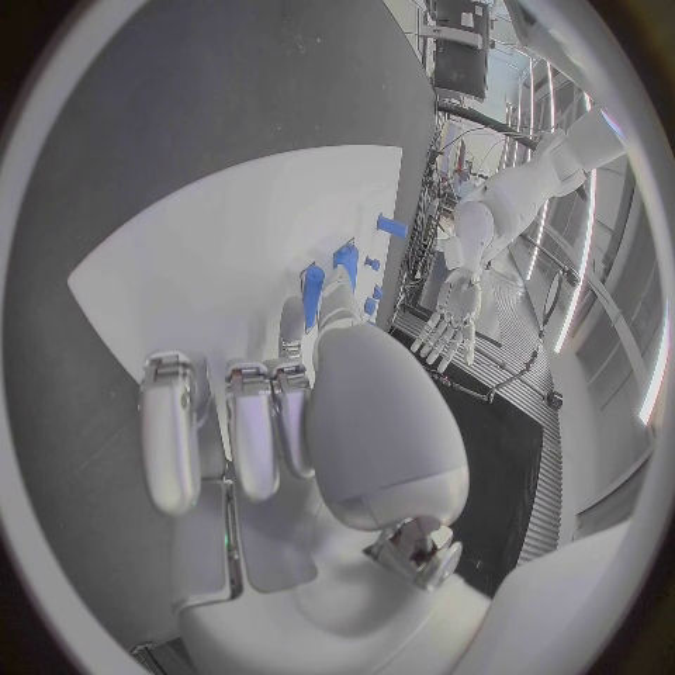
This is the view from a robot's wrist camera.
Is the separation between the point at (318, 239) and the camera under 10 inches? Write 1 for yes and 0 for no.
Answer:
1
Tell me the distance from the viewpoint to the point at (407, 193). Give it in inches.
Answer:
14.3 inches
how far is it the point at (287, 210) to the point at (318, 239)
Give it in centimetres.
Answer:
4.4 centimetres
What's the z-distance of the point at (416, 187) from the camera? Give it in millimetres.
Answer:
442 millimetres
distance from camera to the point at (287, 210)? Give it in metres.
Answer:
0.117 metres
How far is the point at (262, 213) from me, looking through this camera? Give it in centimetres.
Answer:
10.2 centimetres
